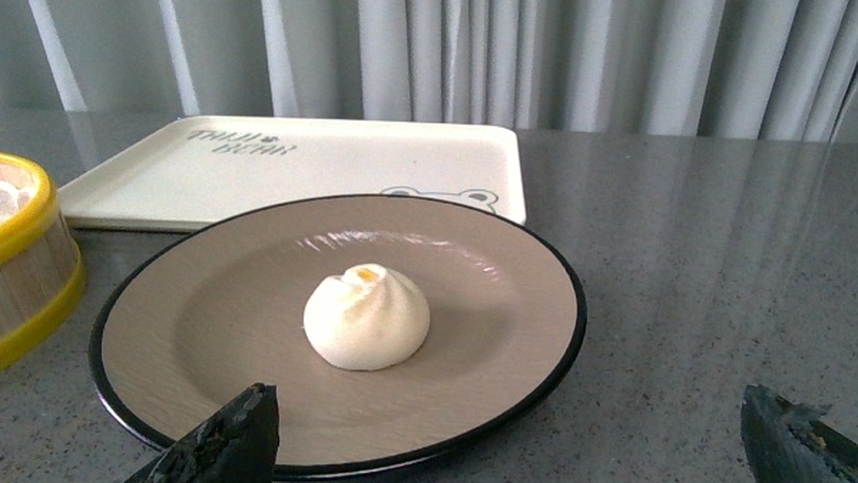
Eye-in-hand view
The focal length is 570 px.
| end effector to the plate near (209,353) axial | 13.8 centimeters |
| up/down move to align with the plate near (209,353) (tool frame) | down by 9.8 centimeters |
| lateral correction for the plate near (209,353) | left |
